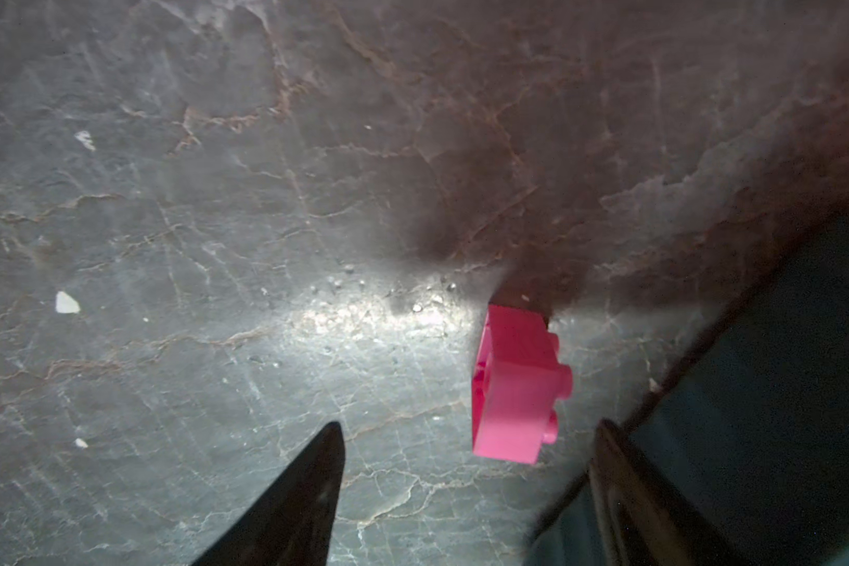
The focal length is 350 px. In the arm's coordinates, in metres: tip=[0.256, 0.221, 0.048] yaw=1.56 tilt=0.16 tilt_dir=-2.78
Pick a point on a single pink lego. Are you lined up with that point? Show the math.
Single pink lego: pixel (513, 390)
Where the gripper would land: (466, 355)
Error right in the image ≈ 0.014 m
Error up in the image ≈ 0.011 m, after correcting for the viewing angle (in raw pixels, the point is below the landing spot)
Image right, in the arm's axes = (cos(yaw), sin(yaw)) = (cos(1.56), sin(1.56)) = (0.011, 1.000)
Image up, in the arm's axes = (-sin(yaw), cos(yaw)) = (-1.000, 0.011)
Move = error right × image right + error up × image up = 0.014 × (0.011, 1.000) + 0.011 × (-1.000, 0.011) = (-0.011, 0.014) m
New position = tip + move = (0.256, 0.221) + (-0.011, 0.014) = (0.245, 0.235) m
Distance to move = √((-0.011)² + 0.014²) = 0.018 m
Lined up (within 0.02 m)? 0.018 < 0.02, so yes
